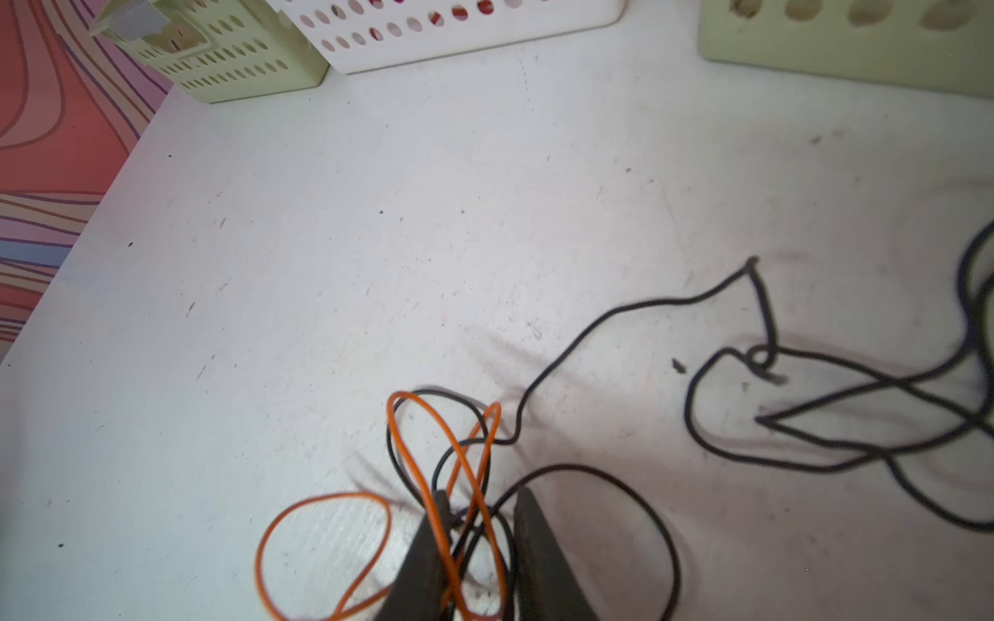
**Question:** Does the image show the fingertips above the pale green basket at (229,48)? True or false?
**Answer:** False.

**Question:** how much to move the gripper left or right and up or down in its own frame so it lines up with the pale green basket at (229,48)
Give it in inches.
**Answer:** Shift 6.8 inches left and 5.2 inches up.

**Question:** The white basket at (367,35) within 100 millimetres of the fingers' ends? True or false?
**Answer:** false

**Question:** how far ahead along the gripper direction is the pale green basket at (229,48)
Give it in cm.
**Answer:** 24.1 centimetres from the fingertips.

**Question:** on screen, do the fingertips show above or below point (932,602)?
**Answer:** In the photo, the fingertips are above point (932,602).

